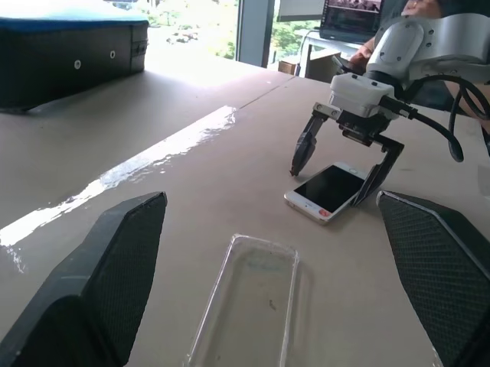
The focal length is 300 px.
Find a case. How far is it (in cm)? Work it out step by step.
Position in the image: (249, 302)
Endpoints: (208, 300), (292, 310)
Size in pixels = sqrt((292 - 208)**2 + (310 - 300)**2) = 85 px
Physical size ~ 5.6 cm
Distance from the camera = focal length * physical size / size in pixels = 300 * 5.6 / 85 = 19.8 cm
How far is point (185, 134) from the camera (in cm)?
39.2
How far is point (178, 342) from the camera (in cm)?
17.2
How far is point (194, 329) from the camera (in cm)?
18.0
